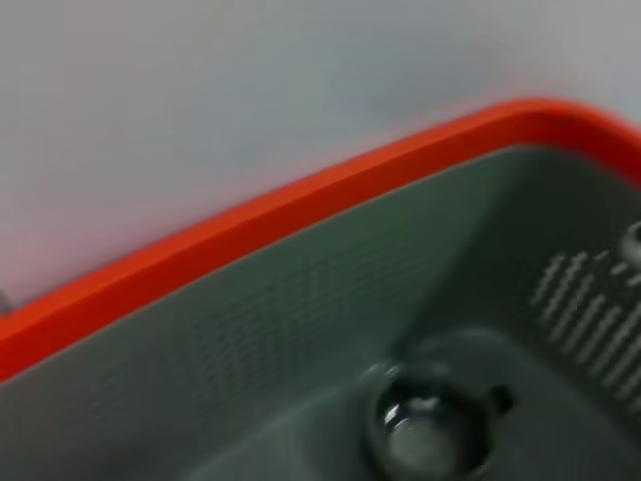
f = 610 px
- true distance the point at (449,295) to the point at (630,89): 0.165 metres
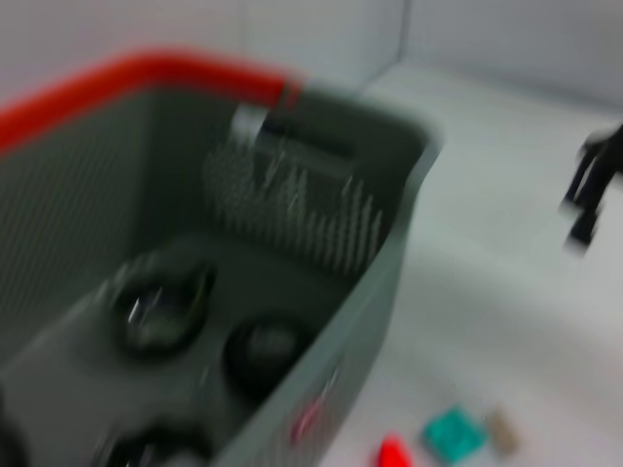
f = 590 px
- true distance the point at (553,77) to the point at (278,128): 0.527 metres
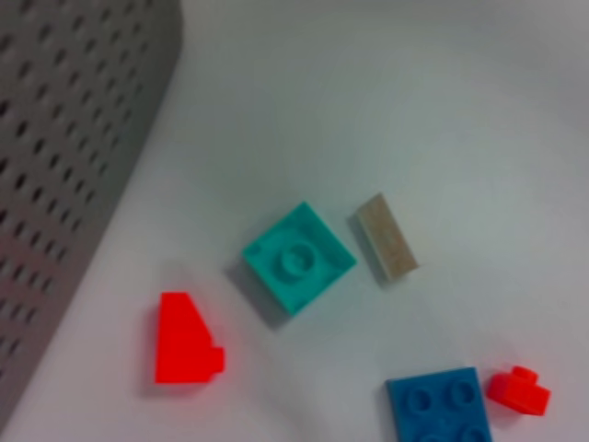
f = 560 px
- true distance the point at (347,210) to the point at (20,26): 0.137 metres
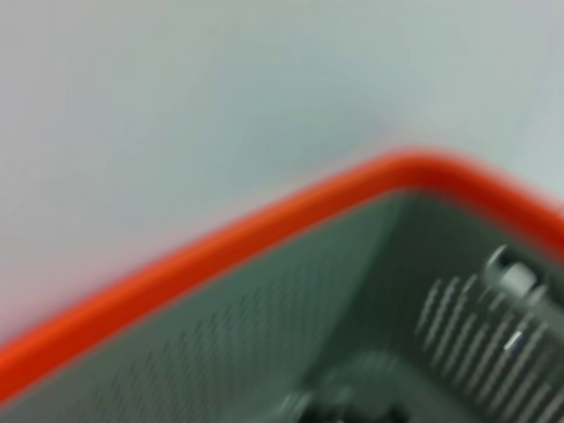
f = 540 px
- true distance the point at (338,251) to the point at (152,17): 0.196 metres
